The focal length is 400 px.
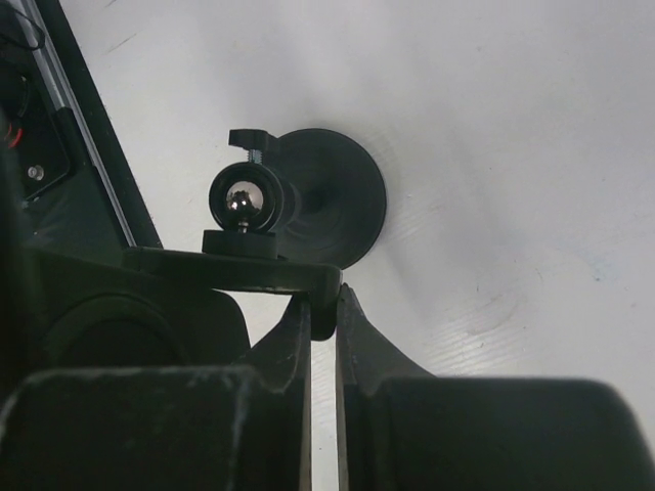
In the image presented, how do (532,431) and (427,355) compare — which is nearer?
(532,431)

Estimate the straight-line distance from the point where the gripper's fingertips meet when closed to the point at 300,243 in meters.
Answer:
0.168

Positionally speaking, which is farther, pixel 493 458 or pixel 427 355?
pixel 427 355

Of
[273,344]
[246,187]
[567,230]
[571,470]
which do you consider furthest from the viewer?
[567,230]

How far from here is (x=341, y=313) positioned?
117 millimetres

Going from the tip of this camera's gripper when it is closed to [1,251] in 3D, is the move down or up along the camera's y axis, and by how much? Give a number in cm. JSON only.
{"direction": "up", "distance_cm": 1.8}

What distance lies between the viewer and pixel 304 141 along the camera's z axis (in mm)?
313

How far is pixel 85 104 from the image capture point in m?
0.378

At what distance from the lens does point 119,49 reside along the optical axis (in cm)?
36.6

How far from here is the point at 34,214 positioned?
0.383 metres

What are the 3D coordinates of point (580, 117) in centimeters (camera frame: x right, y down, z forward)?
(17.6, -9.4, 27.6)

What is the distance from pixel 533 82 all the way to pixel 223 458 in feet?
1.069

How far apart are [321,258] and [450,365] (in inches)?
4.97

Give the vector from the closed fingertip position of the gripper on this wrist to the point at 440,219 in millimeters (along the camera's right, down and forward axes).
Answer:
(85, -41, 149)

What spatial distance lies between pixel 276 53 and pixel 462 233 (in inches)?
8.26

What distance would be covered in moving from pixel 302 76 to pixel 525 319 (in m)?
0.254

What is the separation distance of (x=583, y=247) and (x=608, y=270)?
22 mm

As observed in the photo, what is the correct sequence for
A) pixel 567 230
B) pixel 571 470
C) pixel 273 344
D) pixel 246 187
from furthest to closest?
1. pixel 567 230
2. pixel 246 187
3. pixel 273 344
4. pixel 571 470

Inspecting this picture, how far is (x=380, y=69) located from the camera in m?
0.309

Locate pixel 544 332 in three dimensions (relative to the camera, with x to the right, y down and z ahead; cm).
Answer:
(15.4, 5.8, 28.2)

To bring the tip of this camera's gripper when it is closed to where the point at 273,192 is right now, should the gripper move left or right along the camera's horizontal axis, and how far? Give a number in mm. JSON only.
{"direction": "left", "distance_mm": 19}

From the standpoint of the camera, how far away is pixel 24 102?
14.68 inches

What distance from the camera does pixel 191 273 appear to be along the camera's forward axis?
0.131 meters

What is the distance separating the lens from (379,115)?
1.015 ft

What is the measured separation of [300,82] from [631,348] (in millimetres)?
312

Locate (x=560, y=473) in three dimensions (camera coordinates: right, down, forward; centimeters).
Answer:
(1.7, 1.6, 2.9)

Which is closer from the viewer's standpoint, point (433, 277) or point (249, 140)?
point (249, 140)
